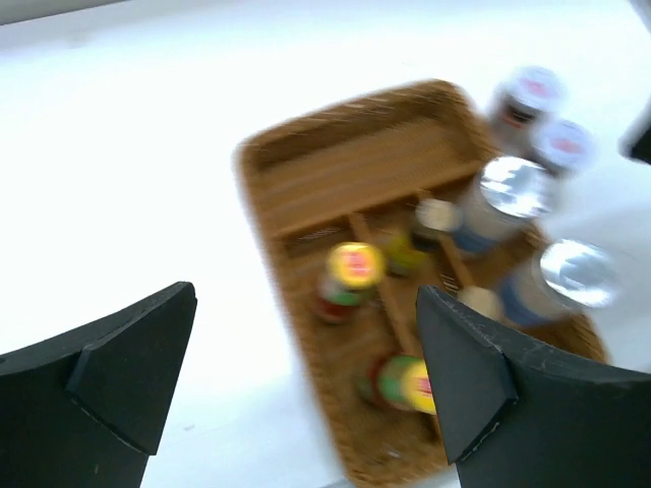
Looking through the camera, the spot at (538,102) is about 0.448 meters away.
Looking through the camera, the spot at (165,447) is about 0.422 meters away.
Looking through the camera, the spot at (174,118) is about 0.529 meters away.
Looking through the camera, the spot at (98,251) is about 0.477 meters away.
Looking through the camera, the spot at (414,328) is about 0.460 meters away.
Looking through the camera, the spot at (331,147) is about 0.519 meters away.
